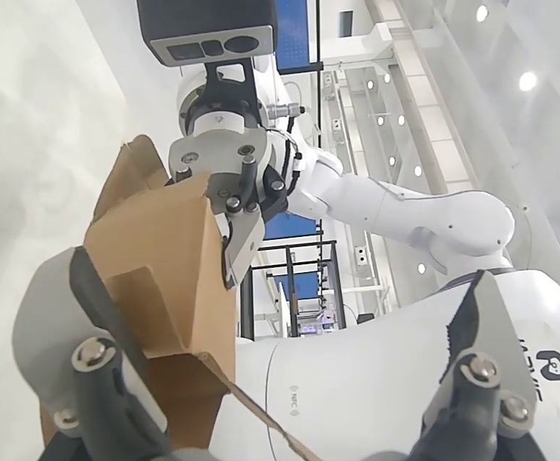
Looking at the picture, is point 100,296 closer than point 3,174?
Yes

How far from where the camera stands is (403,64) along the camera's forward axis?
6.073m

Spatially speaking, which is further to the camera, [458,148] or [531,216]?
[458,148]

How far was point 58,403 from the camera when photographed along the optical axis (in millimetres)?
73

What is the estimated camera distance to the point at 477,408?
0.067 meters

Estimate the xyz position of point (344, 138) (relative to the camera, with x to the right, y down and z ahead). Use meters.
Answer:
(1.252, -1.780, 6.737)

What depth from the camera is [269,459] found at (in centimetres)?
43.5

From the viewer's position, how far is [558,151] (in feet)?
12.948

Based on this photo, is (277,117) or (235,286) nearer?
(235,286)

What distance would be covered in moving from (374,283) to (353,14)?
16.947ft

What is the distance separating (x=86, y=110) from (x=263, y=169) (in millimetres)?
362

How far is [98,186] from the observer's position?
0.481m

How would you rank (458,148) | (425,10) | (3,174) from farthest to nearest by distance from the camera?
(425,10)
(458,148)
(3,174)

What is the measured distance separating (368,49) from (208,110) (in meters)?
7.155

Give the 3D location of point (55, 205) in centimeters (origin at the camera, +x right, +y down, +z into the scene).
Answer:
(-24.8, -2.8, 38.4)

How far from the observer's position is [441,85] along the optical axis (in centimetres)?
557.0

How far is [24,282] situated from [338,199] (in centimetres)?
42.1

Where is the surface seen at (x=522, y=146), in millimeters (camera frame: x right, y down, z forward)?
(3201, -1122, 4405)

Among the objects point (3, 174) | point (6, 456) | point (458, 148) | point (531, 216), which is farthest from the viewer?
point (458, 148)

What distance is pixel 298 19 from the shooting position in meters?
2.907

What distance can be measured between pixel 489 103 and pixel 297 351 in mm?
5601

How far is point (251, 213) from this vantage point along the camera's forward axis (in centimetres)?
21.3

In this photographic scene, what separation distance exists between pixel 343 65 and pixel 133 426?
24.530ft
